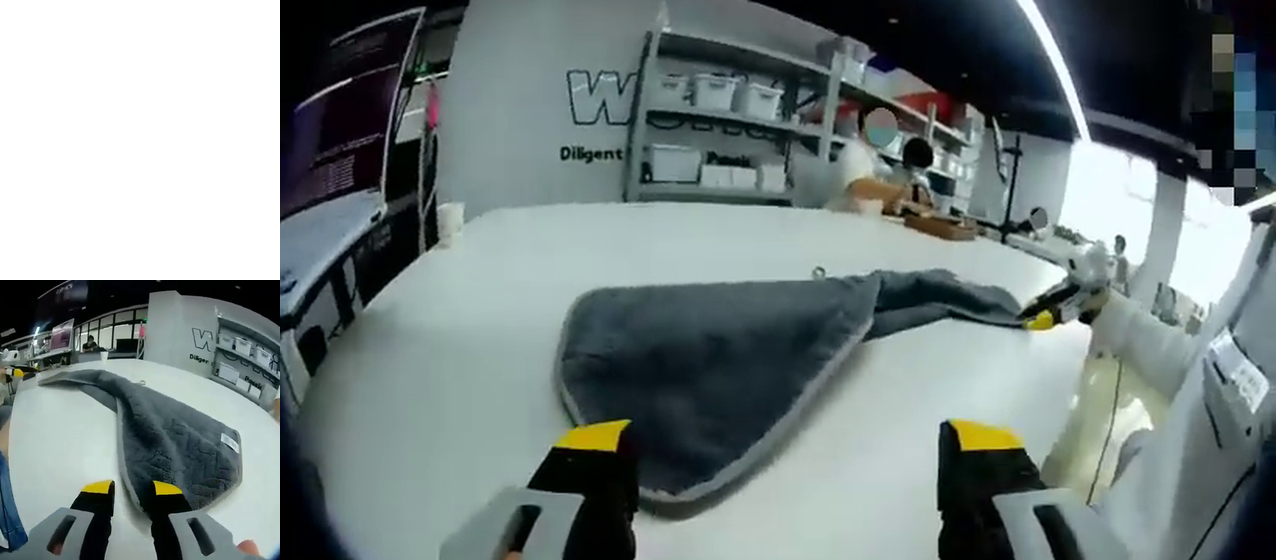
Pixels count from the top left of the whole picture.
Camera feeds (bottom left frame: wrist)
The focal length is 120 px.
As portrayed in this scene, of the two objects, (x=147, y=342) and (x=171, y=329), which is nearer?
(x=171, y=329)

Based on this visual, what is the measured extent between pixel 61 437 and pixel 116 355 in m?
2.758

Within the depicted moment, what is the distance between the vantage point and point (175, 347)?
2.386 m

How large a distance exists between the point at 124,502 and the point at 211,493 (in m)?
0.103

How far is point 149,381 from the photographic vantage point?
19.50 inches

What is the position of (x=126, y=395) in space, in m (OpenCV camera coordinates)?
(-0.029, -0.052, 0.259)

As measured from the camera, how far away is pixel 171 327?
85.61 inches

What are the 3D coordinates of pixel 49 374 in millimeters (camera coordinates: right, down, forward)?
(-532, -285, 553)

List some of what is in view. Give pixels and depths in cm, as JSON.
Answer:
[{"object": "white label", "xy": [230, 442], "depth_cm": 20.0}, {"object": "towel", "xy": [180, 437], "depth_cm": 18.6}]

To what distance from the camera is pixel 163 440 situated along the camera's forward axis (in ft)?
0.548

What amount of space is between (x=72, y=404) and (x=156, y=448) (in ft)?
0.733

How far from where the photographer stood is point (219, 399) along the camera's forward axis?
0.459 metres

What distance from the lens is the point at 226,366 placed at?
5.297 ft

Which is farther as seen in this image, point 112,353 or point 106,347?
point 106,347

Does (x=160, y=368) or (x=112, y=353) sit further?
(x=112, y=353)

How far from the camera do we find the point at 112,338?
4.000 m

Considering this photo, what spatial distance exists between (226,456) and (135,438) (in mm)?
141

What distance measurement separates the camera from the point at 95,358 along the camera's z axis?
232.2 centimetres
